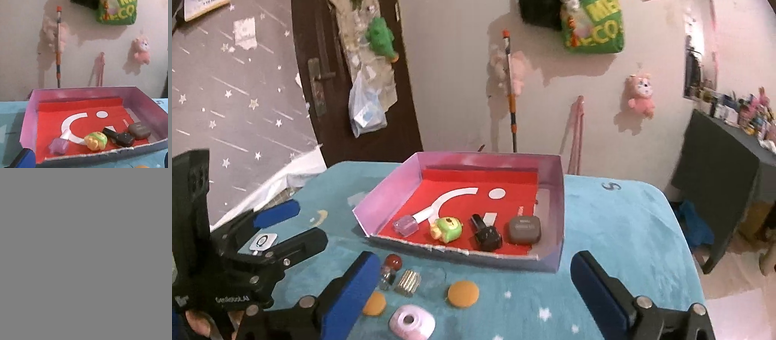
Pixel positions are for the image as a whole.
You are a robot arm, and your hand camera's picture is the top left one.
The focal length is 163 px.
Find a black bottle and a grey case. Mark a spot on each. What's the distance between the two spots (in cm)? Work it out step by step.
Black bottle: pixel (118, 136), depth ≈ 35.0 cm
Grey case: pixel (139, 131), depth ≈ 37.2 cm
Gap in the image plane ≈ 5.3 cm
Depth gap = 37.2 − 35.0 = 2.2 cm
Total distance = √(gap in the image plane² + depth gap²) = √(5.3² + 2.2²) = 5.7 cm
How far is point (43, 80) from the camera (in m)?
1.35
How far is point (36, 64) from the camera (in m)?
1.27
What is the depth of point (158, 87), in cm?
168.2
